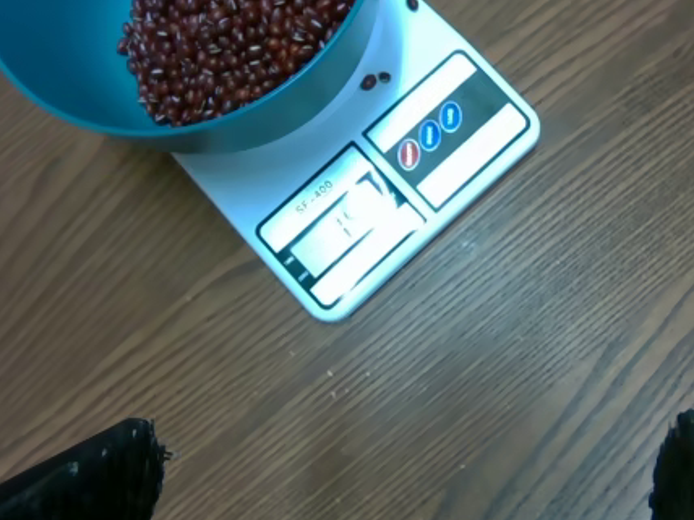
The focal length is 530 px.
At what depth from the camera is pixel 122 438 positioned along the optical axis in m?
0.09

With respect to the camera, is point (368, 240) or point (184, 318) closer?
point (368, 240)

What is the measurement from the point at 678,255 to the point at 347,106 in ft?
0.60

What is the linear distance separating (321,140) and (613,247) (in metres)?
0.16

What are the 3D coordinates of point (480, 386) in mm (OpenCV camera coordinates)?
(67, 63, 255)

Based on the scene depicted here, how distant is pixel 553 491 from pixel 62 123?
341 mm

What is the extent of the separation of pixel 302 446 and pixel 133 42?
0.22 metres

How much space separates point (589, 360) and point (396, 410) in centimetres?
9.9

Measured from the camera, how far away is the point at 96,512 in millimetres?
83

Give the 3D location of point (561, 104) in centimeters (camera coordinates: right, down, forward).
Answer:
(11.5, -8.4, 27.1)

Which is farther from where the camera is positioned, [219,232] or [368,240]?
[219,232]

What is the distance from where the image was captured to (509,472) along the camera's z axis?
245 millimetres

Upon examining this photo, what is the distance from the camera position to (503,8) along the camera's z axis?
28.8 centimetres

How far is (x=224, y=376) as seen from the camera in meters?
0.28

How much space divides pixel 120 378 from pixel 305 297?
0.11 m

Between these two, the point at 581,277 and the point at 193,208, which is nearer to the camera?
the point at 581,277

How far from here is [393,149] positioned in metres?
0.27

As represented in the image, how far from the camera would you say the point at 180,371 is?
29.1cm

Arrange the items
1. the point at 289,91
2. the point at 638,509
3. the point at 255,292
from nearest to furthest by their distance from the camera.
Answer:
the point at 289,91 → the point at 638,509 → the point at 255,292

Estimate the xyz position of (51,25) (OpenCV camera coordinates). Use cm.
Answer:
(-13.0, -10.4, 25.2)

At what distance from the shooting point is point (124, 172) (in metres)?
0.32

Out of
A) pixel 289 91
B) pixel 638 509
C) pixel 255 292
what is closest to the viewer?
pixel 289 91

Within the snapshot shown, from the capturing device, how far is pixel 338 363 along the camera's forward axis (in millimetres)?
273
